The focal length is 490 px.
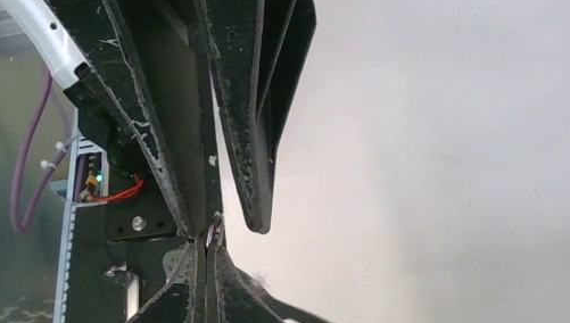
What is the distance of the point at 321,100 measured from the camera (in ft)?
1.854

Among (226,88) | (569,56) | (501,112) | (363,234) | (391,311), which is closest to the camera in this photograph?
(226,88)

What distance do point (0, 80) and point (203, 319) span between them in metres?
0.639

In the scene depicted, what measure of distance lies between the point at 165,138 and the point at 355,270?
337 millimetres

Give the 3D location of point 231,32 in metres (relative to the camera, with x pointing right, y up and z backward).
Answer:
(-0.014, 0.032, -0.123)

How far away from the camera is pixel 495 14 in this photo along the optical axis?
0.634 metres

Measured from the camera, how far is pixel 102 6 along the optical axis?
0.122 metres

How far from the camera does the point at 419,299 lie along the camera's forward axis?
429mm

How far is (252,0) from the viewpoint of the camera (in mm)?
119

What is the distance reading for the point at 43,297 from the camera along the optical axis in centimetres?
42.5

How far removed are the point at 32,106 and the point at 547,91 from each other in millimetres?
581

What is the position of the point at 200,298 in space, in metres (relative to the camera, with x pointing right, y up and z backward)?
(-0.017, -0.028, -0.096)

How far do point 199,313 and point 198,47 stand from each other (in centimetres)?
10.4

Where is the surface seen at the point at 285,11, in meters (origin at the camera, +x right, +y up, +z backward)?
(-0.001, 0.044, -0.151)

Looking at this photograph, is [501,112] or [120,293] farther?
[501,112]

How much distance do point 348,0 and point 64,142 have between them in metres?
0.399

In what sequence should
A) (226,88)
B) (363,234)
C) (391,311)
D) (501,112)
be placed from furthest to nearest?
(501,112)
(363,234)
(391,311)
(226,88)

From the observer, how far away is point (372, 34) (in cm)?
62.4

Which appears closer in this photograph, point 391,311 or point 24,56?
point 391,311

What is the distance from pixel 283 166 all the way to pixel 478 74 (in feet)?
0.793

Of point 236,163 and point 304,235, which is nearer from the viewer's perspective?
point 236,163

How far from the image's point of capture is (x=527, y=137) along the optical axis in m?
0.528

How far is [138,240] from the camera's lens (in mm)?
457
